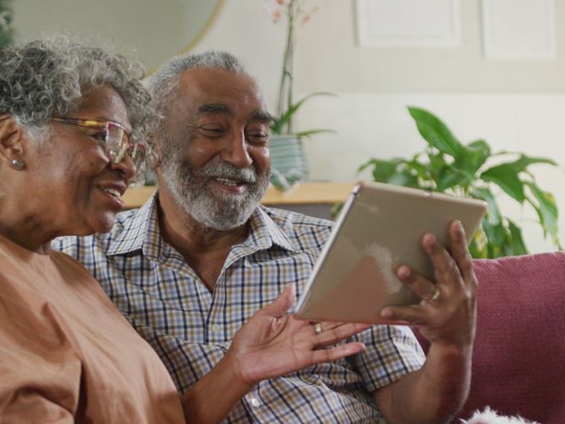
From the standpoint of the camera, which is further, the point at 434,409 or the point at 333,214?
the point at 333,214

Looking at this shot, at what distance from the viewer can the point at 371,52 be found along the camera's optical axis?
383 cm

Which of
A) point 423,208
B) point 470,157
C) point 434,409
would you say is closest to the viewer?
point 423,208

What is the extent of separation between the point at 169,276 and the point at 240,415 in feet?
0.94

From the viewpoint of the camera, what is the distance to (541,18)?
394 cm

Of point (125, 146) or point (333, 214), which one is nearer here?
point (125, 146)

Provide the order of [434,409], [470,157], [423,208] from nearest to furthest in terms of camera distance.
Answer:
1. [423,208]
2. [434,409]
3. [470,157]

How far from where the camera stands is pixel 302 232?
1887mm

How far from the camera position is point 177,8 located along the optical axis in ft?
11.9

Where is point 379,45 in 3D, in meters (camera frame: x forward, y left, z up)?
(3.83, -0.39, 0.66)

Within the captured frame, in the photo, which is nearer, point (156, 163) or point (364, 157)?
point (156, 163)

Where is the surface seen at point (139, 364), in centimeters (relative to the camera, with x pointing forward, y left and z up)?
(138, 21, -22)

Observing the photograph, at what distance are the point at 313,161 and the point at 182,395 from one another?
227cm

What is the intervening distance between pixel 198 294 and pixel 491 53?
8.20 ft

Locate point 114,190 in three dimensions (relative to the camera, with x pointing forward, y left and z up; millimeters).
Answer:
(1393, 241, 31)

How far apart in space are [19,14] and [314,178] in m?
1.25

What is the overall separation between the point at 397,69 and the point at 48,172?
2.69 meters

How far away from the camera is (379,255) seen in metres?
1.32

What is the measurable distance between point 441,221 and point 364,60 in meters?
2.56

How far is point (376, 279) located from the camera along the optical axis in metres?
1.36

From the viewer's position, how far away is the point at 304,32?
12.4 feet

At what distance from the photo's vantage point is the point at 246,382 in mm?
1520

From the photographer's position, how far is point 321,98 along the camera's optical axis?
3.78 meters
